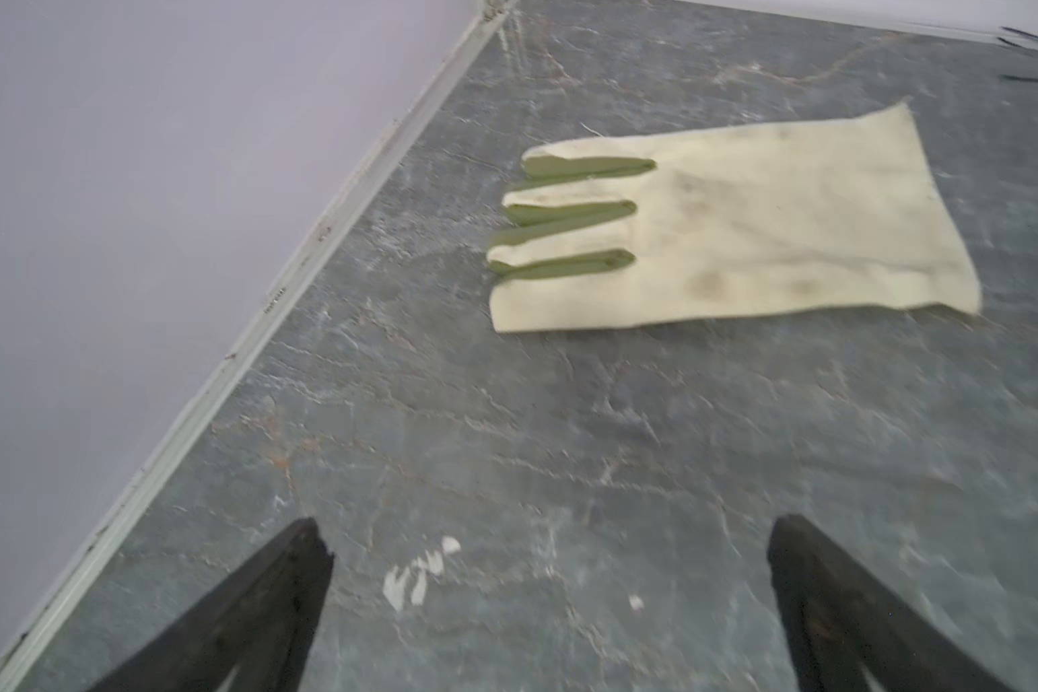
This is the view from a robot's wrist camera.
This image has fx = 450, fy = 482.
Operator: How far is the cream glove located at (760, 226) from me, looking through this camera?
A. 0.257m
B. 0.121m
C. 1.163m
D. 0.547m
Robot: A
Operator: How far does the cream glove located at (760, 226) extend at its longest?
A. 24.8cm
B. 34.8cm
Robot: A
